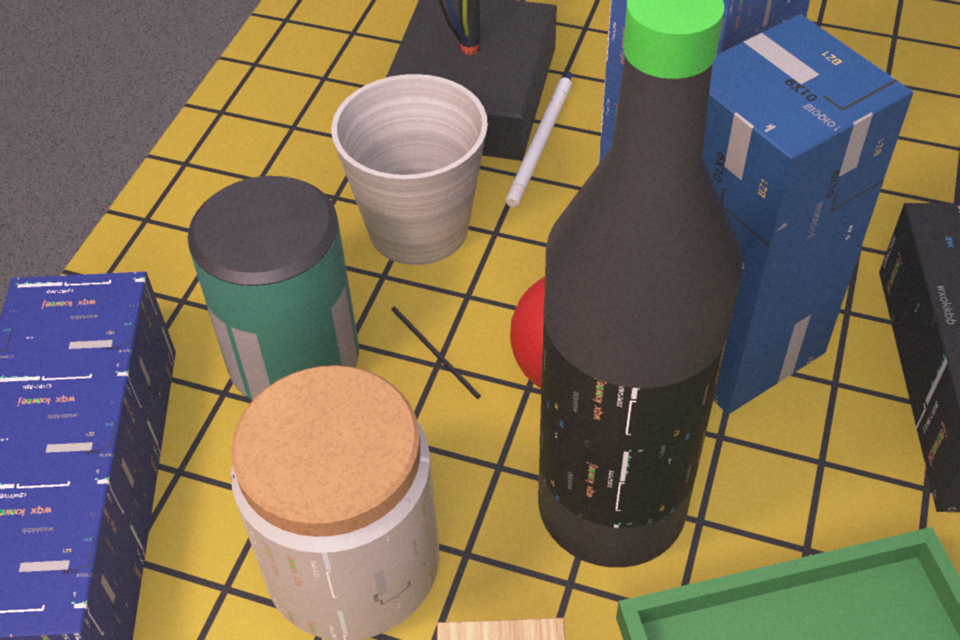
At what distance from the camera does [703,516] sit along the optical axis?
59.1cm

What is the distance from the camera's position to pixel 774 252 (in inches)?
20.96

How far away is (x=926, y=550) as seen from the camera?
1.837ft

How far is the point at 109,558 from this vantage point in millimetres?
526

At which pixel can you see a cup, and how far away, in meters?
(411, 144), 0.713 meters

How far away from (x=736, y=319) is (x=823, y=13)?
0.372 m

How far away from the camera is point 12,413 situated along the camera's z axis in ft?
1.819

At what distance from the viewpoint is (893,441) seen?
0.617 m

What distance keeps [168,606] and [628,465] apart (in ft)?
0.775

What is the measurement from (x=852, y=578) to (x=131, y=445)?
0.354 meters

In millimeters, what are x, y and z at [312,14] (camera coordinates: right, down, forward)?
(-123, -225, 862)

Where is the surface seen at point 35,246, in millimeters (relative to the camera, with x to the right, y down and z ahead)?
(-670, -111, 1767)

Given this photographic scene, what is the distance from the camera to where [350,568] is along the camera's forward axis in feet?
1.620

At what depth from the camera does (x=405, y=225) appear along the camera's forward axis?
0.668 m

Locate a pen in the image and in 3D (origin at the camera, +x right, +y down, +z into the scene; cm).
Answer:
[539,142], at (3.8, -11.5, 75.6)

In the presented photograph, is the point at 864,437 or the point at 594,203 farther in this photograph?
the point at 864,437

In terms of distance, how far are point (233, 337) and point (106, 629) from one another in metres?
0.154

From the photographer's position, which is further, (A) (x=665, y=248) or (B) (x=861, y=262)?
(B) (x=861, y=262)
